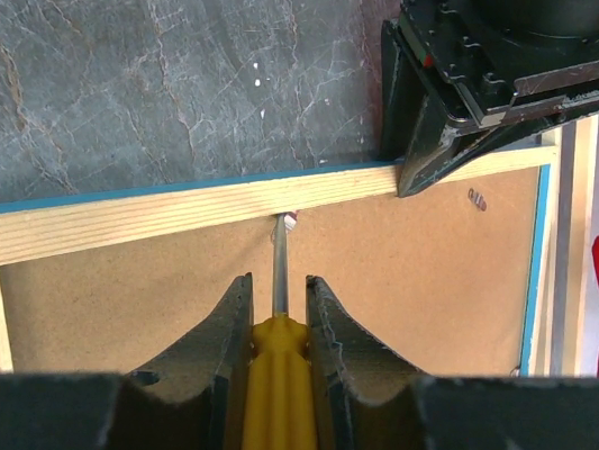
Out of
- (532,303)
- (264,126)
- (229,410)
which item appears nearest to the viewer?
(229,410)

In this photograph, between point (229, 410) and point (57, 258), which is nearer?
point (229, 410)

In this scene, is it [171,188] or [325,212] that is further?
[325,212]

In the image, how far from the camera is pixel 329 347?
3.51 inches

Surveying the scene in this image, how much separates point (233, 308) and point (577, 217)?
401 mm

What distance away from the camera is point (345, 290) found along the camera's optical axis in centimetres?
26.5

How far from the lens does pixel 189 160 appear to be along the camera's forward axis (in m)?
0.20

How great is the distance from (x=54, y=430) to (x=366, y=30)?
26.3cm

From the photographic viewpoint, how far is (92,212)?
15.9cm

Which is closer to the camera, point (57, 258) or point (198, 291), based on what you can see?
point (57, 258)

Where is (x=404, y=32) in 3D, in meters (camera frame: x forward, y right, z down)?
(0.213, 0.045, -0.084)

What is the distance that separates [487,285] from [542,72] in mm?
236

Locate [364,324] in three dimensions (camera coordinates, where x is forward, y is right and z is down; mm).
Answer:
(281, 38, 57)

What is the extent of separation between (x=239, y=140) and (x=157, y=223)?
0.06 metres

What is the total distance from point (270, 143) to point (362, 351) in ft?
0.51

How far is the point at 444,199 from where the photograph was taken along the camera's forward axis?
32.0cm

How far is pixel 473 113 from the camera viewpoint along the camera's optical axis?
0.605ft

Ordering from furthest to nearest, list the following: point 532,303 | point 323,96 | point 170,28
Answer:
1. point 532,303
2. point 323,96
3. point 170,28

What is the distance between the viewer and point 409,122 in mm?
256

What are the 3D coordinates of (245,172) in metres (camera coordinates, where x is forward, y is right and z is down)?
(0.221, -0.025, -0.024)

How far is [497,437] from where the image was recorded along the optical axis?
3.1 centimetres

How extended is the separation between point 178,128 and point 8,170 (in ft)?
0.21

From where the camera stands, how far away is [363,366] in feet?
0.26
